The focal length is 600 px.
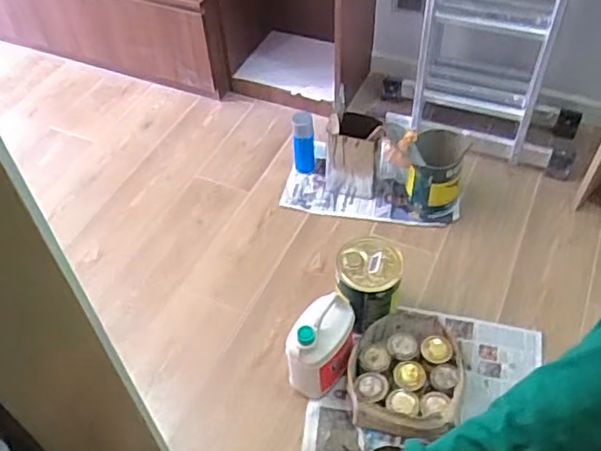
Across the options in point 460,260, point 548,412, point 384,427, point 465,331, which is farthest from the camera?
point 460,260

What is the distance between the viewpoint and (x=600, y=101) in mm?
2102

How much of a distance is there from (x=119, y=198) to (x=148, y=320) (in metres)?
0.519

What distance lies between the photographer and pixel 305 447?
1421mm

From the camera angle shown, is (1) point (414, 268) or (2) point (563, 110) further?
(2) point (563, 110)

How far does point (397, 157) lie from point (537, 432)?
1.351 metres

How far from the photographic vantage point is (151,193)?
2.022m

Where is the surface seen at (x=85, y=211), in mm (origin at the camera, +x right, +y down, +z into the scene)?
(-742, -47, 2078)

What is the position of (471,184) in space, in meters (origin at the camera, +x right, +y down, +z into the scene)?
(0.548, -0.130, 1.936)

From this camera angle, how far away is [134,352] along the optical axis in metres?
1.544

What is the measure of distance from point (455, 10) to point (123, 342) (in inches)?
52.33

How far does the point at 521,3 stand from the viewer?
5.857ft

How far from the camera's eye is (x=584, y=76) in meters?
1.987

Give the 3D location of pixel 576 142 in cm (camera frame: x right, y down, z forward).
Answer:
(88.3, -26.4, 192.7)

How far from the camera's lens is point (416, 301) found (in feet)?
5.580

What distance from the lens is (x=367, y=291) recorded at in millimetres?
1487

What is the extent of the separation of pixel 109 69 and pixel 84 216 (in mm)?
737

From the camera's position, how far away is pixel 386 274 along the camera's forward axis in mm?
1504

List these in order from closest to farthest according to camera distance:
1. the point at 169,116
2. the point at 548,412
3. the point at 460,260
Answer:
1. the point at 548,412
2. the point at 460,260
3. the point at 169,116

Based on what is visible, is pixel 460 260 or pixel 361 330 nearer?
pixel 361 330

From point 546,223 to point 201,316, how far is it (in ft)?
3.560

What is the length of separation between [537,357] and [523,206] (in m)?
0.568

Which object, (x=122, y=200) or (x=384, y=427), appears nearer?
(x=384, y=427)
